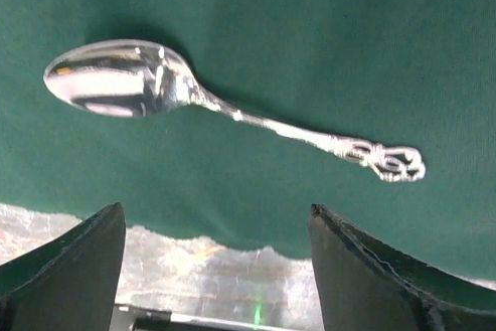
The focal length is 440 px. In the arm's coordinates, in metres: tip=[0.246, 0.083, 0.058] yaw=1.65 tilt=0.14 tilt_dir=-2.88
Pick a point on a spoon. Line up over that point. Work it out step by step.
Spoon: at (123, 77)
Going straight down, the gripper lands at: (219, 125)
Error right in the image ≈ -0.032 m
Error up in the image ≈ 0.034 m
Image right, in the arm's axes = (cos(yaw), sin(yaw)) = (cos(1.65), sin(1.65)) = (-0.079, 0.997)
Image up, in the arm's axes = (-sin(yaw), cos(yaw)) = (-0.997, -0.079)
Move = error right * image right + error up * image up = -0.032 * (-0.079, 0.997) + 0.034 * (-0.997, -0.079) = (-0.031, -0.035) m
Goal = tip + move = (0.246, 0.083) + (-0.031, -0.035) = (0.215, 0.048) m
Distance to move = sqrt((-0.031)^2 + (-0.035)^2) = 0.047 m
Lined up already (within 0.02 m)? 0.047 >= 0.02, so no
